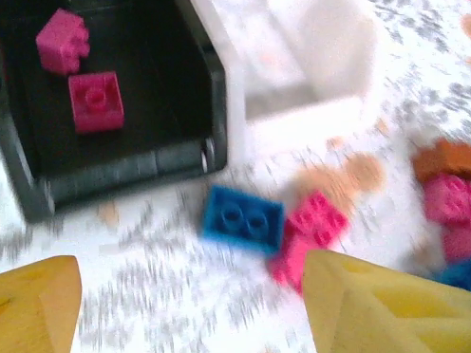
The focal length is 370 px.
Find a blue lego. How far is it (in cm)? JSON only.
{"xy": [244, 219], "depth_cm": 23.0}
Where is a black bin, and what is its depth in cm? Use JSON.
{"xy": [191, 50], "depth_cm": 21.6}
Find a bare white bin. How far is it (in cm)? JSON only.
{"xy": [295, 50], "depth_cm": 31.8}
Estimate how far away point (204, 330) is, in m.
0.215
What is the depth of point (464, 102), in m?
0.333
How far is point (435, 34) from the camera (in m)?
0.368
